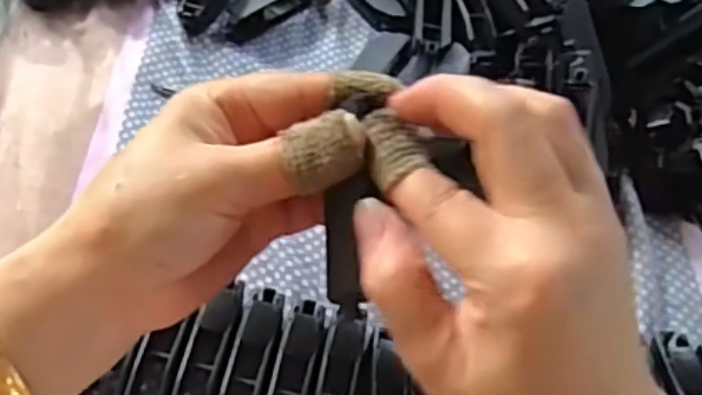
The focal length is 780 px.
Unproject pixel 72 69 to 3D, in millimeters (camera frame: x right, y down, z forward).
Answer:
(-151, -69, 412)

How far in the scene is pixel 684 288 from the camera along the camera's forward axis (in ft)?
1.250

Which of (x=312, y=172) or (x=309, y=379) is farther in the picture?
(x=309, y=379)

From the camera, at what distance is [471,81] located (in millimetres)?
237

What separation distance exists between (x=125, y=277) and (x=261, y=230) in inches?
2.46

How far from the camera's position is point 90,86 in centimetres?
40.6

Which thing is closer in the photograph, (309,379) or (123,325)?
(123,325)

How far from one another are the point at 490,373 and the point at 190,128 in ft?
0.400

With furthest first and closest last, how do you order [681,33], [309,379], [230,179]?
1. [681,33]
2. [309,379]
3. [230,179]

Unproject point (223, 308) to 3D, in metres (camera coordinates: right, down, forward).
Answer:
(-0.054, 0.047, 0.330)

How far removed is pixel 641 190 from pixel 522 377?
214 mm

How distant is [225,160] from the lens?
0.797 ft

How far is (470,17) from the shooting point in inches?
16.74

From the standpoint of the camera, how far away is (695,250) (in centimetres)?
39.5

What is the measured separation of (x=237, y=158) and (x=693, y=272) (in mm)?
252

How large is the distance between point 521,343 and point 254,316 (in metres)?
0.143

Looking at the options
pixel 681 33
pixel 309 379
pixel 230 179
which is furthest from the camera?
pixel 681 33

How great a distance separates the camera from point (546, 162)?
22.5 cm

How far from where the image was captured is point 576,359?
220mm

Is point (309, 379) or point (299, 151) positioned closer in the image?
point (299, 151)

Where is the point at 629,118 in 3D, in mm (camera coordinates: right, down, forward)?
(146, -42, 416)

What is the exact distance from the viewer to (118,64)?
0.419 metres

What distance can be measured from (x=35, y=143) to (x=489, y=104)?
247 mm
